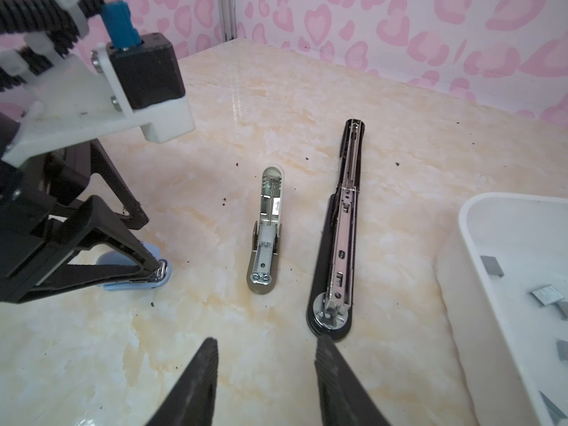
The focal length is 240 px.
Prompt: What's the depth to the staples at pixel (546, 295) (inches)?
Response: 8.9

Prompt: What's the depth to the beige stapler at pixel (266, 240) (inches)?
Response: 9.0

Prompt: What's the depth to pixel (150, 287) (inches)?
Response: 8.2

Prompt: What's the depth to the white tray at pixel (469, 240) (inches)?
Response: 7.3

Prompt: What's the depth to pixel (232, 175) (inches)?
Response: 12.4

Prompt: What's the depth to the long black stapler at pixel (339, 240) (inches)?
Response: 8.9

